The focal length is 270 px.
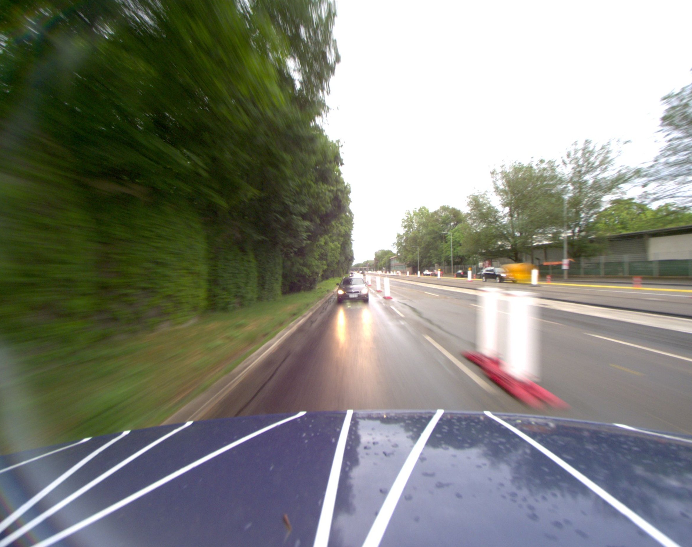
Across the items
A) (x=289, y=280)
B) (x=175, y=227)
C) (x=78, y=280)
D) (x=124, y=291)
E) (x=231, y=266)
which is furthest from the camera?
(x=289, y=280)

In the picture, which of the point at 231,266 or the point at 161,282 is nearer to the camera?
the point at 161,282

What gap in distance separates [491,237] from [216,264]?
39251mm

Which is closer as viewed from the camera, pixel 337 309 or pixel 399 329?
pixel 399 329

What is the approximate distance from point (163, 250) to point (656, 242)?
166 ft

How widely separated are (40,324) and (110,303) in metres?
2.34

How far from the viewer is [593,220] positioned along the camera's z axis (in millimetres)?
30002

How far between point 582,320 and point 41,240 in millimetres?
13621

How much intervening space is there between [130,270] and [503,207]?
44605mm

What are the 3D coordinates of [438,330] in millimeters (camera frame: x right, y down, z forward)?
(2768, 1708, 7907)

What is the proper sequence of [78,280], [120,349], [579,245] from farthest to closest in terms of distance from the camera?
[579,245]
[120,349]
[78,280]

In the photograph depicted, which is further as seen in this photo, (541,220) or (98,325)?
(541,220)

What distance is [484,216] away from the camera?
146 ft

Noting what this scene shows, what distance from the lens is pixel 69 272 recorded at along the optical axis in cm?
482

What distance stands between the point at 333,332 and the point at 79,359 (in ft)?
17.6

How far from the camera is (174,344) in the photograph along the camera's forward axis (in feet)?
20.9

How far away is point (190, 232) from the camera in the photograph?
8756 millimetres

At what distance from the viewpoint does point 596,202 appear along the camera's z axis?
28.3m

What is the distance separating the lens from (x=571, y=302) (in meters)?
11.9

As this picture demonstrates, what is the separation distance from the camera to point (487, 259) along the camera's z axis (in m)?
50.7

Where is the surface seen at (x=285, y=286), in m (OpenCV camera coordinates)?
(-5.64, 1.26, 25.35)

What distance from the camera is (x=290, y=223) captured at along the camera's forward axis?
13.0 meters

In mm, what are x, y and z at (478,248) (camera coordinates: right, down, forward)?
(24578, -4545, 48969)
